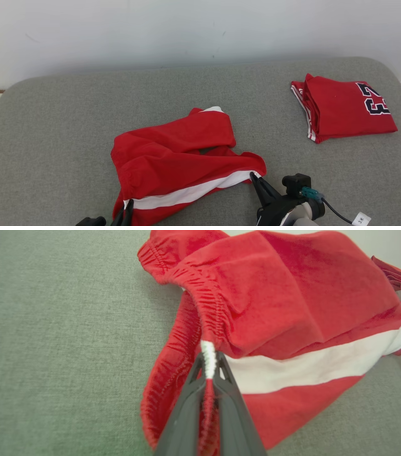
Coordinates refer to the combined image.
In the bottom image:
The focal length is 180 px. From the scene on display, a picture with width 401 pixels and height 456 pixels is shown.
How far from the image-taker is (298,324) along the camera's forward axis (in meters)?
0.118

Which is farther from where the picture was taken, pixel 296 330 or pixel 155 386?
pixel 296 330

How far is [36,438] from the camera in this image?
0.267 ft

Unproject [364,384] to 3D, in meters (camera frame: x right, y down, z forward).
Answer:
(0.158, 0.039, 0.157)

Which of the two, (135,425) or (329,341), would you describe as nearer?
(135,425)

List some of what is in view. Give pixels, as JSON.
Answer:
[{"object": "band", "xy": [209, 354]}]

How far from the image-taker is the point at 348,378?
0.130 meters

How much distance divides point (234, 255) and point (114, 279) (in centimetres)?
10.7

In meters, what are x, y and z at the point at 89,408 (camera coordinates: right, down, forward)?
(-0.060, 0.036, 0.095)

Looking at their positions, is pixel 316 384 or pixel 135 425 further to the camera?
pixel 316 384

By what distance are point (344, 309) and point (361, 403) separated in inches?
3.34

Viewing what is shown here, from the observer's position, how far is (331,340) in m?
0.153

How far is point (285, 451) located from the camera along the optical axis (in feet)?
0.338

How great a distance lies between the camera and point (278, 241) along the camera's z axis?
12.4cm

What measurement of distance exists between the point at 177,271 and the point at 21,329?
0.106 metres

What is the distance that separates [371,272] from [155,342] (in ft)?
0.608

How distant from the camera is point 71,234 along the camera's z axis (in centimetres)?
20.0

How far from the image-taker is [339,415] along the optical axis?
12.9 centimetres
